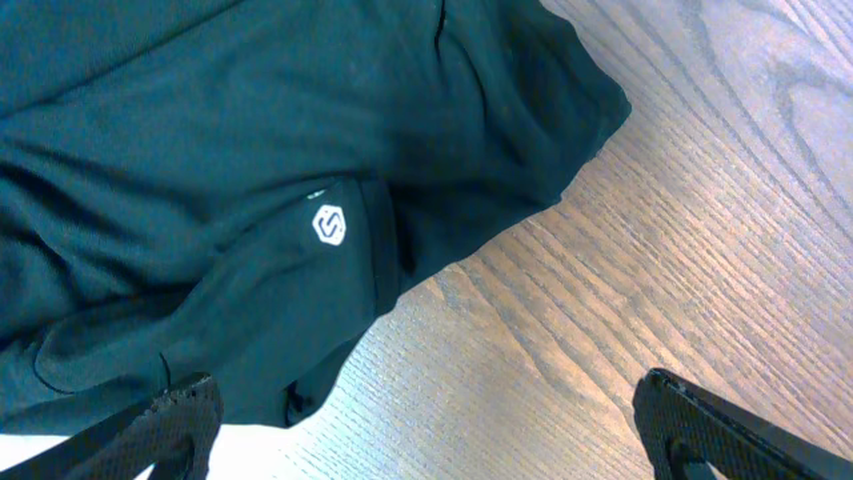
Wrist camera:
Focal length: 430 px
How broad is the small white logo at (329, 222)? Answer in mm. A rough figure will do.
About 16 millimeters across.
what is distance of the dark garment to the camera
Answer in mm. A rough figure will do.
232 millimeters or so.
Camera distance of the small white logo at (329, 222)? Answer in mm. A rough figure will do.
That's 209 millimeters.
